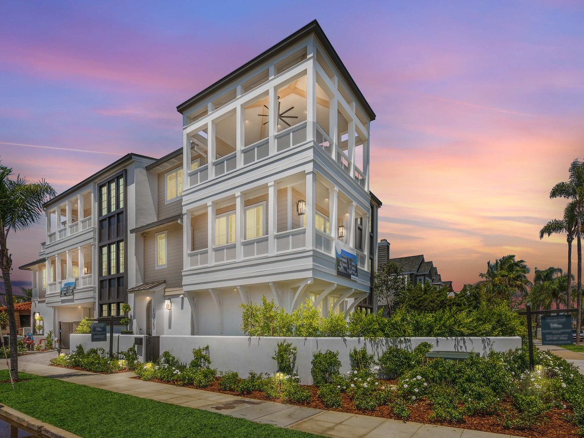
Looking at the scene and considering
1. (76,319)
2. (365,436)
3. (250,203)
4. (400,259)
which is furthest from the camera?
(400,259)

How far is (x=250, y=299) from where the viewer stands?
61.0ft

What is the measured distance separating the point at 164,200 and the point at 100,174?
6.07m

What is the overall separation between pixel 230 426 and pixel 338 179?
456 inches

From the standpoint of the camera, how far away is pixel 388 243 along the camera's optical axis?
40.8 meters

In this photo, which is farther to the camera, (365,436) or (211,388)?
(211,388)

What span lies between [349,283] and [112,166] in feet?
57.9

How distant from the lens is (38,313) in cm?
3634

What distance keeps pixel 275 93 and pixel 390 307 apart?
17302mm

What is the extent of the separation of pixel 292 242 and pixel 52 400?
9.18m

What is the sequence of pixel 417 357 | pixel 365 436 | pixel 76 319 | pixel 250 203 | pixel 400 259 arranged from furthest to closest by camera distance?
pixel 400 259
pixel 76 319
pixel 250 203
pixel 417 357
pixel 365 436

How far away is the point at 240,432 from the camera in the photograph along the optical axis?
834 centimetres

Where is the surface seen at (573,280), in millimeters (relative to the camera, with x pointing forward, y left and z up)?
(74913, -50216, -10893)

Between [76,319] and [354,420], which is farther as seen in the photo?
[76,319]

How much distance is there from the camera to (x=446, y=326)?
1204 centimetres

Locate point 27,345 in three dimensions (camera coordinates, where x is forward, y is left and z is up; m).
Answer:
(29.08, 18.67, -8.91)

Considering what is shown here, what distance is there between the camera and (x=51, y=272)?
3465 centimetres

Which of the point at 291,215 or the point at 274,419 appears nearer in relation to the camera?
the point at 274,419

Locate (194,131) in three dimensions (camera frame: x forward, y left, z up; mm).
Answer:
(20838, 4908, 4420)

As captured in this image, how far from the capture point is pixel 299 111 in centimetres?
1991

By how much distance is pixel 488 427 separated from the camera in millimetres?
8465

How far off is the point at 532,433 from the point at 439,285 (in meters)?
52.4

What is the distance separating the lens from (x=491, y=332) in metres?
12.2
